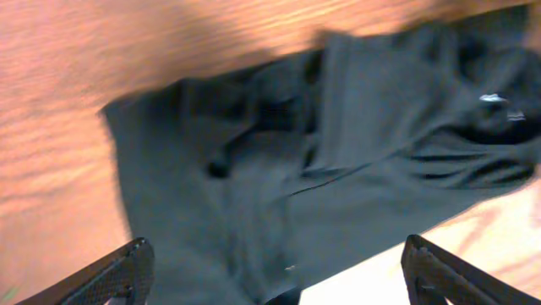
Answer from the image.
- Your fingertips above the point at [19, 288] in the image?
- yes
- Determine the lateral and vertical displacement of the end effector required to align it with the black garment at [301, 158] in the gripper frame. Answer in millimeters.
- right by 24 millimeters / down by 32 millimeters
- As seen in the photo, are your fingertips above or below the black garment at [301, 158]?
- below
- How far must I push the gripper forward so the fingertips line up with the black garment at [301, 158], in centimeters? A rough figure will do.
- 13 centimeters
